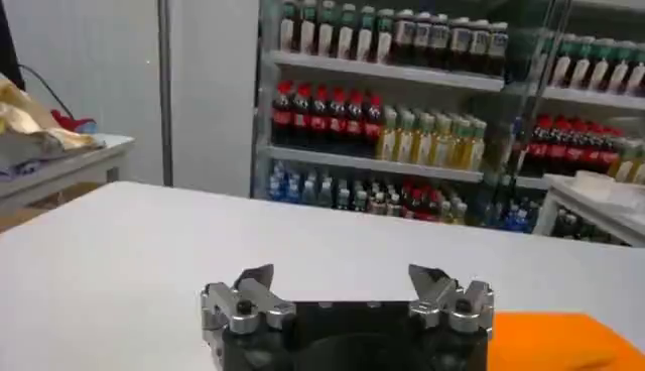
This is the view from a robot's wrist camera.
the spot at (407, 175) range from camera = 1.51 m
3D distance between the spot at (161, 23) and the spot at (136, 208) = 1.58 m
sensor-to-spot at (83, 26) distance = 1.77 m
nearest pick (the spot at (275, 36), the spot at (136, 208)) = the spot at (136, 208)
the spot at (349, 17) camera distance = 1.23 m
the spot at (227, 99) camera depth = 1.84 m
